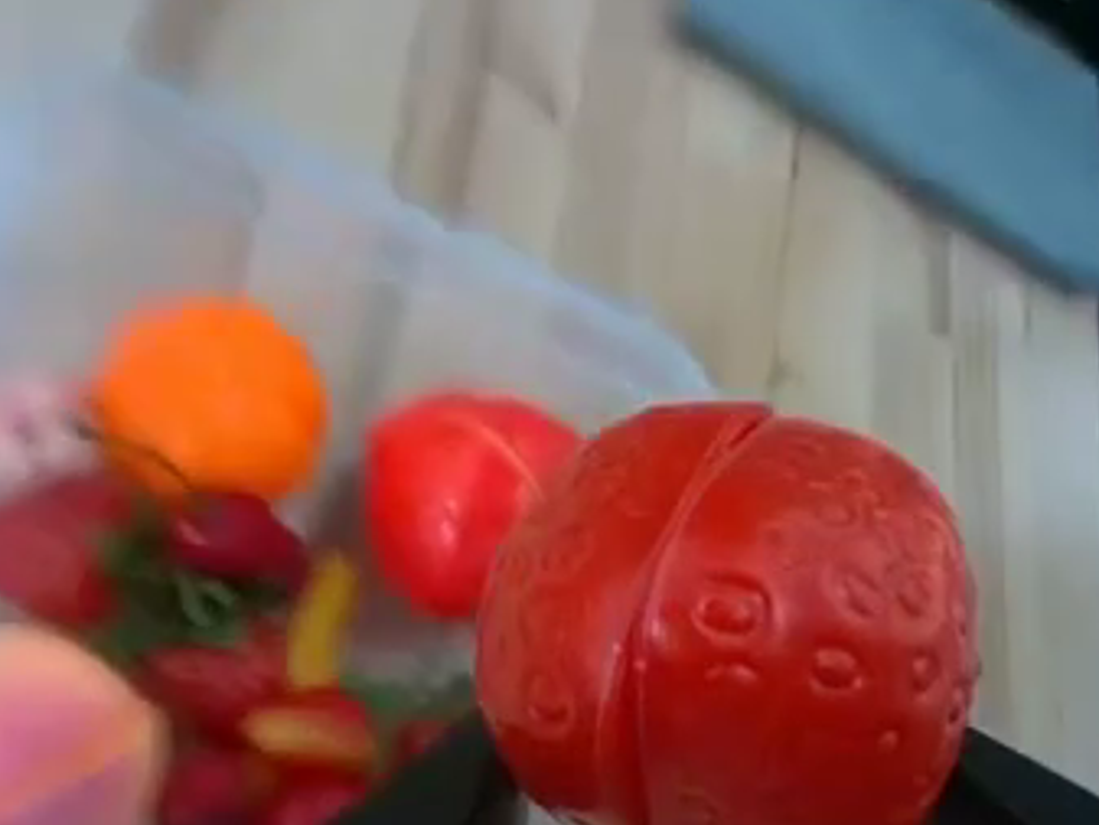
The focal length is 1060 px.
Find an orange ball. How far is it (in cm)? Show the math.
Pixel: (213, 412)
Edges: (92, 392), (324, 400)
Size in the image = √((324 − 92)² + (400 − 392)²) = 232 px
Physical size ≈ 4.8 cm
Depth = focal length × physical size ÷ size in the image = 1060 × 4.8 ÷ 232 = 21.9 cm
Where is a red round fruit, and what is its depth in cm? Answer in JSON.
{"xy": [725, 653], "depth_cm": 7.7}
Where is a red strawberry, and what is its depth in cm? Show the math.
Pixel: (24, 539)
Edges: (22, 611), (52, 478)
Size in the image = √((52 − 22)² + (611 − 478)²) = 136 px
Physical size ≈ 2.8 cm
Depth = focal length × physical size ÷ size in the image = 1060 × 2.8 ÷ 136 = 21.8 cm
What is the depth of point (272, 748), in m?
0.21
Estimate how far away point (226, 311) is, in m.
0.24
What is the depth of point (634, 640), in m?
0.08
